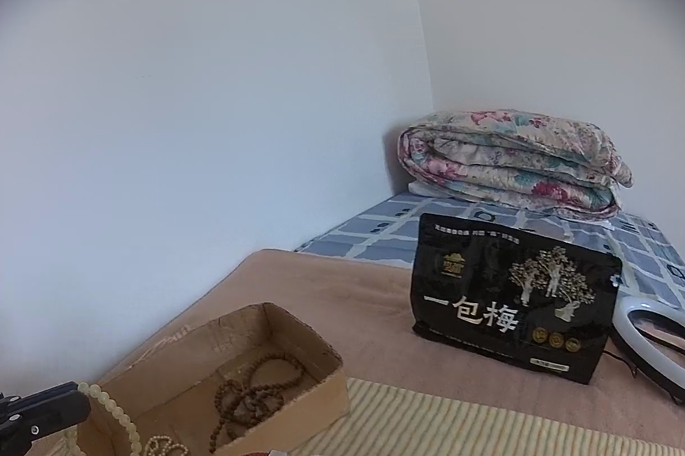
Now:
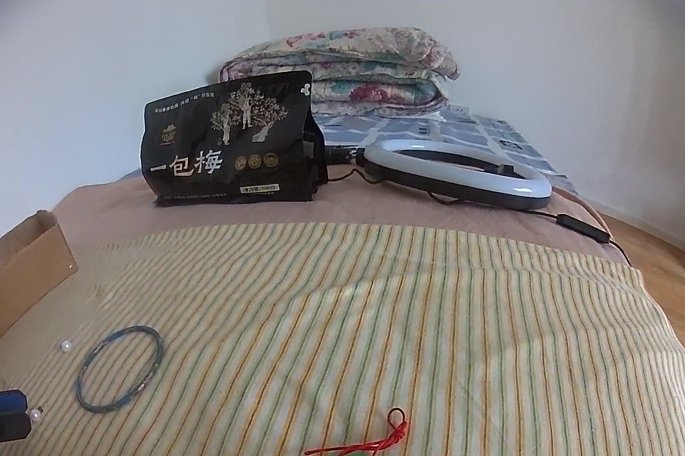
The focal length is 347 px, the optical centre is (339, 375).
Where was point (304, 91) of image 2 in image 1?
[613, 280]
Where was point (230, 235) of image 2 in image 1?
[546, 433]
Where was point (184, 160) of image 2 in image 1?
[473, 305]
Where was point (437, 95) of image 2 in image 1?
[612, 203]
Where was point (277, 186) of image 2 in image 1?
[567, 368]
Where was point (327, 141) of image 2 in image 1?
hidden
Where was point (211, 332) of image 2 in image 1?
out of view
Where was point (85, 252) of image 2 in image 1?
[348, 384]
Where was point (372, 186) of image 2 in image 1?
[627, 371]
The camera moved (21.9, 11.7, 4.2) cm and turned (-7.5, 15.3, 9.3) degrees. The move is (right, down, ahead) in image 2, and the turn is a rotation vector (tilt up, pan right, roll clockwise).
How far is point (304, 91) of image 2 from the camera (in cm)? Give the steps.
Same point in image 1: (613, 280)
Lens distortion: too large to triangulate
Depth by eye ≈ 26.4 cm
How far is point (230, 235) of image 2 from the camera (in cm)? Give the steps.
Same point in image 1: (546, 433)
Lens distortion: too large to triangulate
Depth by eye ≈ 28.9 cm
